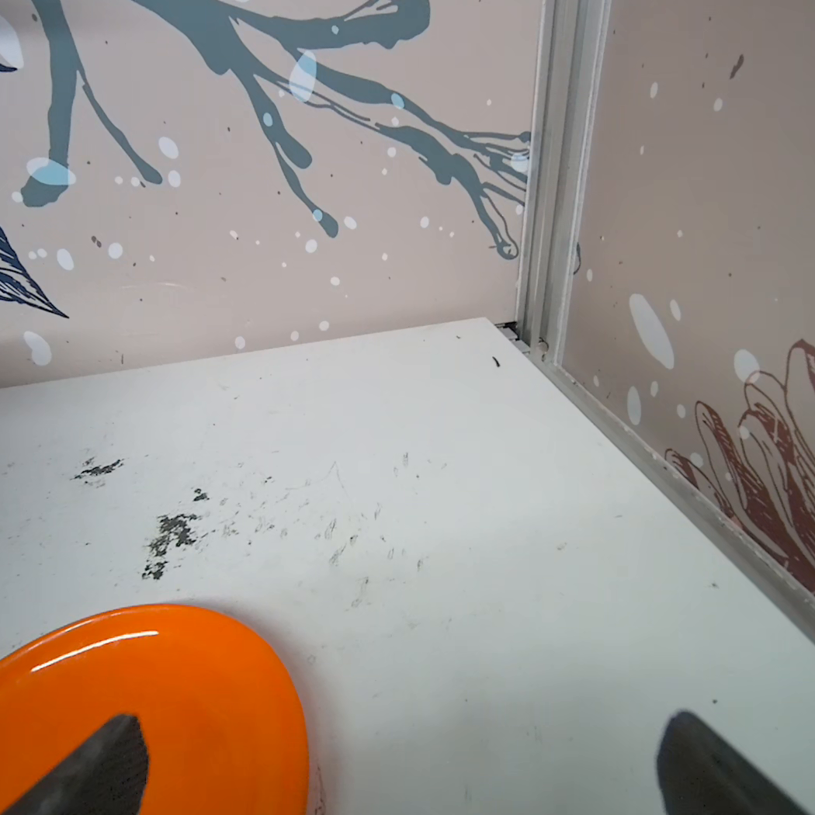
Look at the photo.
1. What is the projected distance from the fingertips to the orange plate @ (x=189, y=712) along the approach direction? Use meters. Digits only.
0.079
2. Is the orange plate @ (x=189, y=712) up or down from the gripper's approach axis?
down
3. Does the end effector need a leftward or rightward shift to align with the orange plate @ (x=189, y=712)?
left
